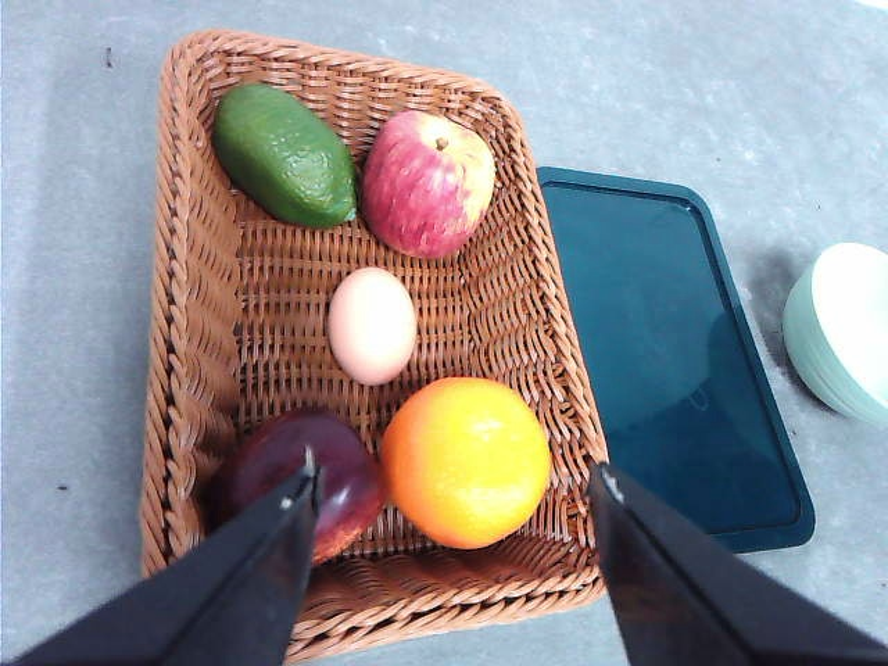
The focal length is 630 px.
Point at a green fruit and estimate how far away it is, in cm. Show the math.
Location: (279, 151)
Edge pixels: (252, 197), (321, 120)
Apparent size = sqrt((321 - 252)**2 + (197 - 120)**2) = 103 px
Physical size ~ 5.4 cm
Depth = focal length * physical size / apparent size = 630 * 5.4 / 103 = 33.0 cm
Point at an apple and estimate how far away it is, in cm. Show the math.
Location: (426, 190)
Edge pixels: (394, 248), (456, 123)
Apparent size = sqrt((456 - 394)**2 + (248 - 123)**2) = 140 px
Physical size ~ 7.5 cm
Depth = focal length * physical size / apparent size = 630 * 7.5 / 140 = 33.8 cm
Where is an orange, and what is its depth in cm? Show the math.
Location: (466, 461)
Edge pixels: (407, 400), (526, 519)
Apparent size = sqrt((526 - 407)**2 + (519 - 400)**2) = 168 px
Physical size ~ 7.4 cm
Depth = focal length * physical size / apparent size = 630 * 7.4 / 168 = 27.8 cm
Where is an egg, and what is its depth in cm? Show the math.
Location: (371, 319)
Edge pixels: (372, 268), (372, 385)
Apparent size = 385 - 268 = 117 px
Physical size ~ 5.9 cm
Depth = focal length * physical size / apparent size = 630 * 5.9 / 117 = 31.8 cm
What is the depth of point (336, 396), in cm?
32.3
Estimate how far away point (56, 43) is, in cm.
36.3
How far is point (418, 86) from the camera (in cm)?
36.7
